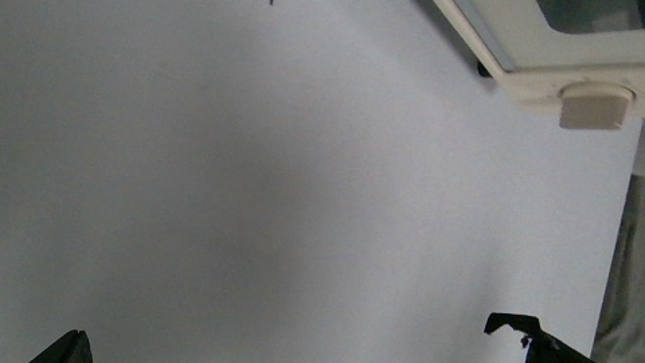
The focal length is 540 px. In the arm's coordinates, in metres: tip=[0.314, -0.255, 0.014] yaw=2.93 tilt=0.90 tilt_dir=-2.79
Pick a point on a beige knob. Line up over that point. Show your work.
Beige knob: pixel (595, 104)
Going straight down, the gripper lands at: (60, 269)
Gap right in the image ≈ 0.249 m
Gap up in the image ≈ 0.070 m
Image right, in the arm's axes = (cos(yaw), sin(yaw)) = (cos(2.93), sin(2.93)) = (-0.978, 0.210)
Image up, in the arm's axes = (-sin(yaw), cos(yaw)) = (-0.210, -0.978)
Move = gap right * image right + gap up * image up = 0.249 * (-0.978, 0.210) + 0.070 * (-0.210, -0.978) = (-0.258, -0.016) m
Target = tip + move = (0.314, -0.255) + (-0.258, -0.016) = (0.056, -0.271) m
Distance to move = sqrt((-0.258)^2 + (-0.016)^2) = 0.258 m
Already lined up (within 0.02 m)? 0.258 >= 0.02, so no
